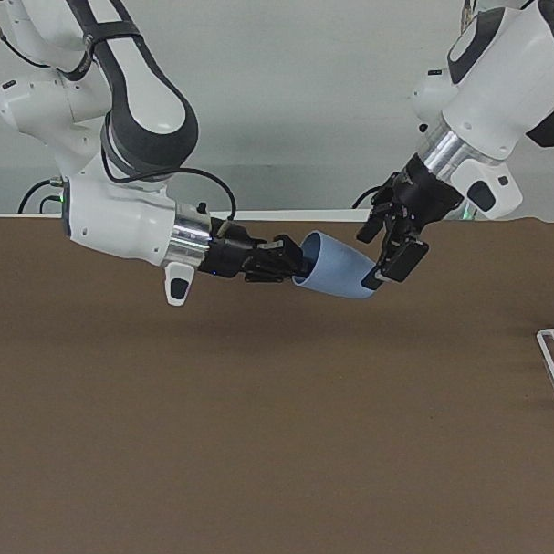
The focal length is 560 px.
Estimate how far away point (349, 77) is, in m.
1.65
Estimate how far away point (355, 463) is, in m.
0.92
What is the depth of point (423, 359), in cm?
104.1
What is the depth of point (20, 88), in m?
1.06
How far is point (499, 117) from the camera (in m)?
0.55
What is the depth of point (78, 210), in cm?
65.7
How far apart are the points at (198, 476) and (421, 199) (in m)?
0.54
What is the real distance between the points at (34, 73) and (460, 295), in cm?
93.2
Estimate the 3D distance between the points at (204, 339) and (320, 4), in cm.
100.2
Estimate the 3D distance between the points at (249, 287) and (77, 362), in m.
0.36
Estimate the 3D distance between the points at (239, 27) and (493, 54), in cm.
116.0
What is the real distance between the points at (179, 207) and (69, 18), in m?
0.25
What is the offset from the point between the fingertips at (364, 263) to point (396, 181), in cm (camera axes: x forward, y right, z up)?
-9.3, 2.0, 8.6
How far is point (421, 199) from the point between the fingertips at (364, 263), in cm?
13.9
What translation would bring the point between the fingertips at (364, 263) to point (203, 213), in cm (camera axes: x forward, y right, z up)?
-3.1, -21.2, 6.1
